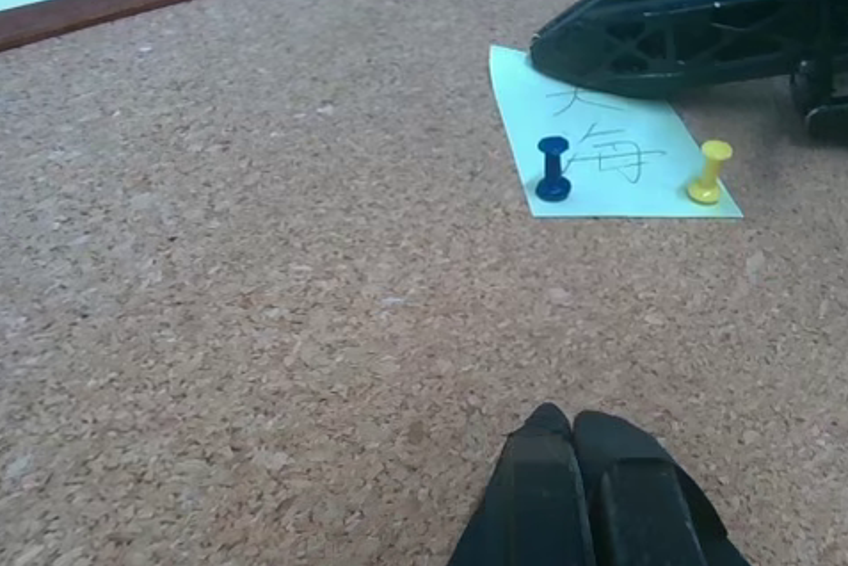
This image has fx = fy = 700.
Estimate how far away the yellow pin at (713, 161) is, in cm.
15.1
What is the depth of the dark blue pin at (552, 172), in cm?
15.1
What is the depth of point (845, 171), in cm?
18.5
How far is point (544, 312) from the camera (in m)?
0.134
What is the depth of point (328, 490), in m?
0.103
